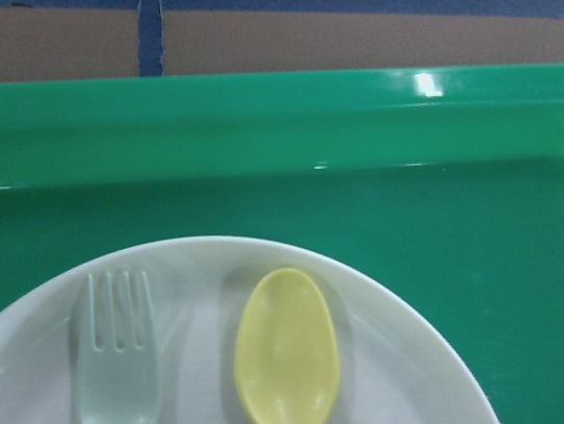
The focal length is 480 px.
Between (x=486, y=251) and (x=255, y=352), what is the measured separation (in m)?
0.094

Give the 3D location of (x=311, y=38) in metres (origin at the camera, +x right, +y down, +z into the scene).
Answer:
(0.012, -0.069, 0.192)

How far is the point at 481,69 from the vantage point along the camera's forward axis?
15.9cm

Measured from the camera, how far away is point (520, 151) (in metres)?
0.186

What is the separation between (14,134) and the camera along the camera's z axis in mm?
136

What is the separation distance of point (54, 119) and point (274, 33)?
93mm

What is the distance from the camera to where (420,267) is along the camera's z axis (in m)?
0.177

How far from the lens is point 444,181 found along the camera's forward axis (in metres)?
0.184

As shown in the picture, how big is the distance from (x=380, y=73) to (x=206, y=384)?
11.2cm

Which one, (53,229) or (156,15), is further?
(156,15)

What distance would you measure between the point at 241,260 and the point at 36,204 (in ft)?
0.233

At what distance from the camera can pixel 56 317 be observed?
14.9cm

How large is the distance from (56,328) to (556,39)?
225mm

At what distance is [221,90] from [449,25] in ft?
0.367

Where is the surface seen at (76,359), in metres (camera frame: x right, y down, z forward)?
(-0.063, 0.046, 0.147)

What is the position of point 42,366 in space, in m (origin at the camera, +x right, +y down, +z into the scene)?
(-0.074, 0.048, 0.147)

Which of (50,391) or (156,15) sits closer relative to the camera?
(50,391)

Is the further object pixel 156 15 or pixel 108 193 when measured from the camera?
pixel 156 15

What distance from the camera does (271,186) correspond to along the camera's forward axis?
0.173 metres

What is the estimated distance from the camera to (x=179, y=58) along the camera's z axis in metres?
0.183

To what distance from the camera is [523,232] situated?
185 millimetres
